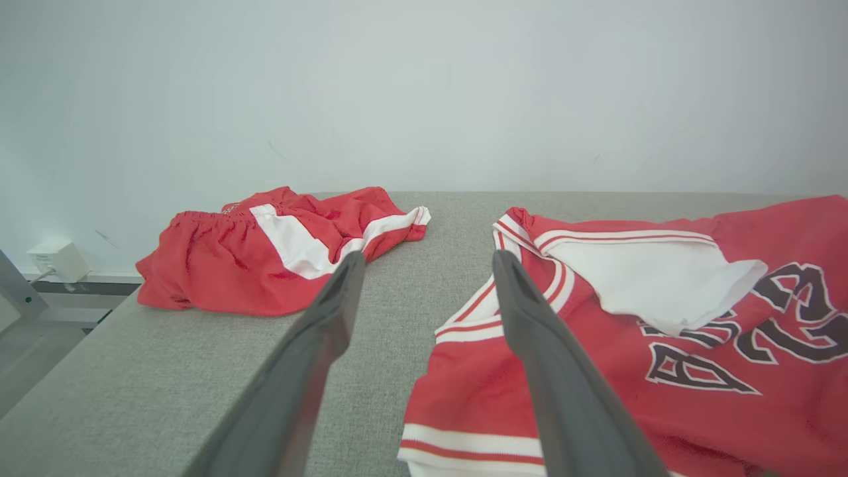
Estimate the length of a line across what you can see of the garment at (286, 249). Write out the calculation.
True size ≈ 25.7 cm
Edge pixels: (141, 286), (429, 214)
Apparent size = √((429 - 141)² + (286 - 214)²) = 297 px
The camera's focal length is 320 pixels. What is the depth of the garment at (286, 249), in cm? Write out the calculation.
Depth = focal length × true size / apparent size = 320 × 25.7 / 297 = 27.7 cm
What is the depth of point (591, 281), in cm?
23.0
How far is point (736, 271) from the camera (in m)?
0.222
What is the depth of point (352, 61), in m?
0.490
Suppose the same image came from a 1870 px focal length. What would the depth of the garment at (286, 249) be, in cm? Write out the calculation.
Depth = focal length × true size / apparent size = 1870 × 25.7 / 297 = 161.8 cm
